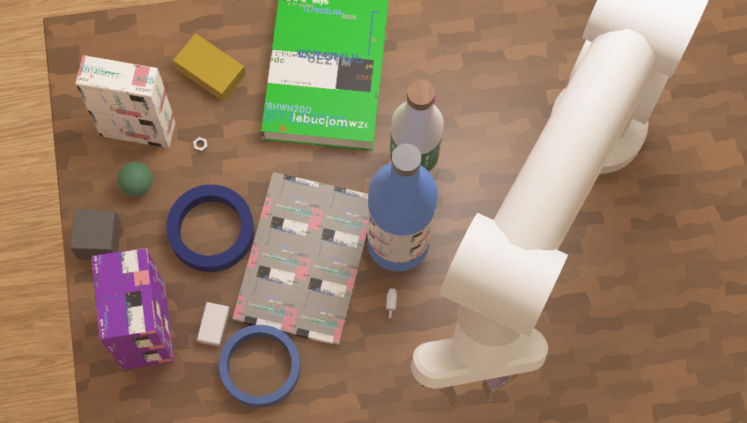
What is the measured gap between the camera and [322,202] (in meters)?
1.750

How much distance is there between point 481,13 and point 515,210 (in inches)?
19.75

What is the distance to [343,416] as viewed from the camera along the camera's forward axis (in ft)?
5.514

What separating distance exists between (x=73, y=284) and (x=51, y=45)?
1.042 feet

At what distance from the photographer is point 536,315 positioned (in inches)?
54.58

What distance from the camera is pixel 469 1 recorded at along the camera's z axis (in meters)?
1.847

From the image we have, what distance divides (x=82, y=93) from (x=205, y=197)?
20.0 centimetres

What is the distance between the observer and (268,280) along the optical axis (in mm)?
1719

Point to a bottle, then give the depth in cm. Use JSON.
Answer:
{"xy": [401, 211], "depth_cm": 154.0}

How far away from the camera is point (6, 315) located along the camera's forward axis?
2648 millimetres

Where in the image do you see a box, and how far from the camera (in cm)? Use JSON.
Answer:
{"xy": [126, 100], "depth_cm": 164.7}

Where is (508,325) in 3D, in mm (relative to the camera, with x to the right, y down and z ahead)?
(134, 113, 1413)

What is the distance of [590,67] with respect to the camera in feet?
4.667

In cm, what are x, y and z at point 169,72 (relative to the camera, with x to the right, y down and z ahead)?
(-25.8, -17.6, 181.2)

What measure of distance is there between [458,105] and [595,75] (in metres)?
0.403

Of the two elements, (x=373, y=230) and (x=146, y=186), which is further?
(x=146, y=186)

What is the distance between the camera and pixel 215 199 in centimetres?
175.2

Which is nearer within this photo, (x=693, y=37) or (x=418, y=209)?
(x=418, y=209)

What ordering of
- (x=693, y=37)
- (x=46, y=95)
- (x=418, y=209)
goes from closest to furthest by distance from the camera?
(x=418, y=209), (x=693, y=37), (x=46, y=95)
